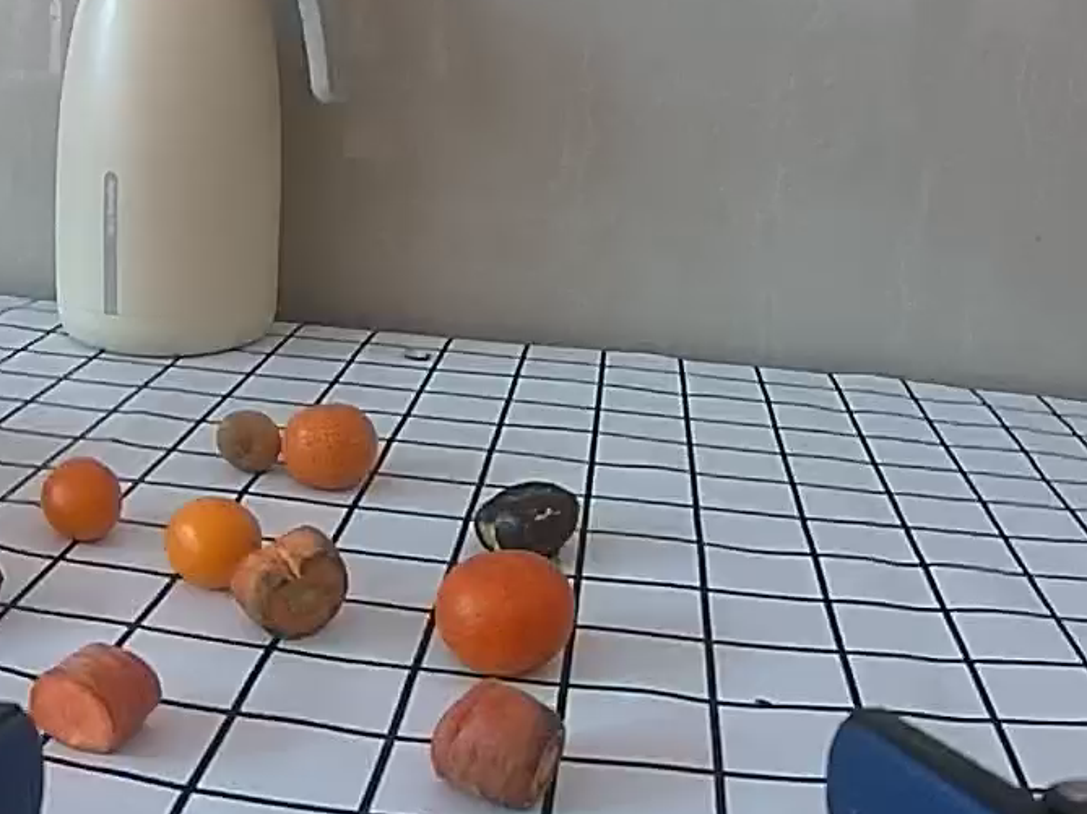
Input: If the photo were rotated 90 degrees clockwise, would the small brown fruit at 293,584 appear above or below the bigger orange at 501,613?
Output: above
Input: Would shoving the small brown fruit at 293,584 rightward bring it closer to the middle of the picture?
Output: yes
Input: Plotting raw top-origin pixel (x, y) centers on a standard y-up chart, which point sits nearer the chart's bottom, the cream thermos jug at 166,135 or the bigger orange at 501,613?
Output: the cream thermos jug
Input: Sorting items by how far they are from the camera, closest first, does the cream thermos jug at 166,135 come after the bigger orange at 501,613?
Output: yes
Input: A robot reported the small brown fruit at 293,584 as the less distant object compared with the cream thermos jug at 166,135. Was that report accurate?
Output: yes
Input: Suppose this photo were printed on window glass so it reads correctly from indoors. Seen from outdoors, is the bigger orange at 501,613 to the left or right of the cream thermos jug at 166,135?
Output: left
